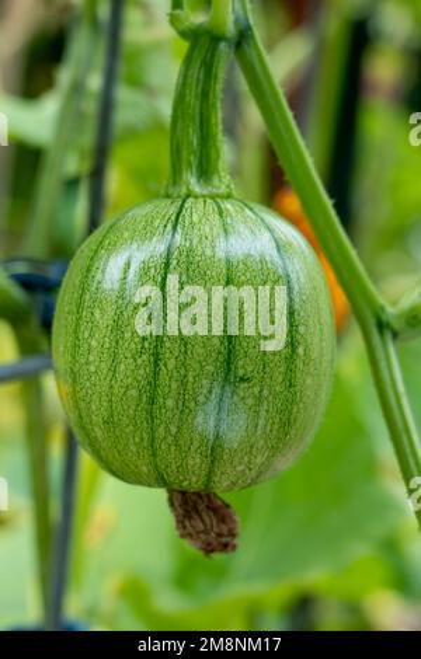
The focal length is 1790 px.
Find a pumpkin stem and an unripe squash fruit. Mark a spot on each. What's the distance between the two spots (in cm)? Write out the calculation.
Pumpkin stem: pixel (199, 121), depth ≈ 60.3 cm
Unripe squash fruit: pixel (197, 366), depth ≈ 56.9 cm
Difference in the image plane ≈ 8.2 cm
Depth difference = 60.3 − 56.9 = 3.4 cm
Distance = √(difference in the image plane² + depth difference²) = √(8.2² + 3.4²) = 8.9 cm
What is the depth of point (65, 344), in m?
0.58
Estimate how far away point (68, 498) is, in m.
0.72
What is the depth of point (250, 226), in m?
0.59
